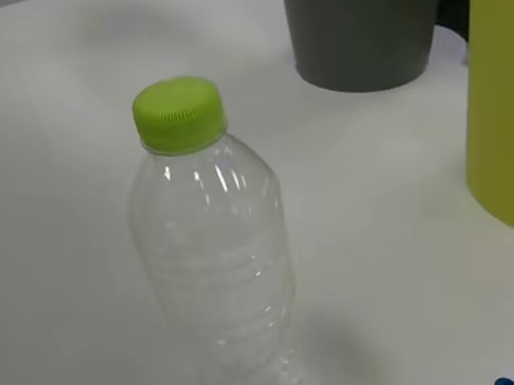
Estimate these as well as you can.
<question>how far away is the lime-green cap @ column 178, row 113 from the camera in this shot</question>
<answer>181mm</answer>
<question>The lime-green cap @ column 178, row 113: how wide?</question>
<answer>31mm</answer>
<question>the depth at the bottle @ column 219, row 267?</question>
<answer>211mm</answer>
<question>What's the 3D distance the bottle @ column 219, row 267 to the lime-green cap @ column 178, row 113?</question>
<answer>62mm</answer>
